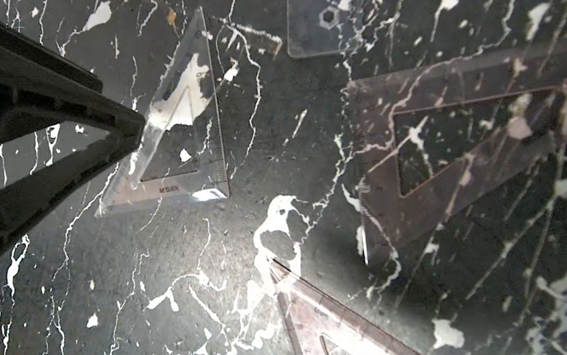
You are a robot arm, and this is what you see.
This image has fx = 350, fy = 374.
Of the point at column 156, row 344 and the point at column 92, row 83, which lies nearer to the camera? Tell me briefly.
The point at column 92, row 83, I think.
What distance separates the point at column 76, row 163 from the camera? A rough figure will do. Tell me briefly.
It's about 6 inches away.
How far does the camera sit from the point at column 484, row 193? A rough figure will do. Tell me briefly.
Depth: 5 inches.
Which one is closer to the lens, the point at column 231, row 102 or the point at column 82, row 218, in this image? Answer in a sentence.
It looks like the point at column 231, row 102 is nearer.
Range to the point at column 13, row 2? A rough figure will do. Answer in a sentence.
The camera is 8 inches from the point at column 13, row 2.
What's the length of the vector from the point at column 231, row 102 to the point at column 82, row 218? A rough figure will do. Tell me briefly.
roughly 4 inches
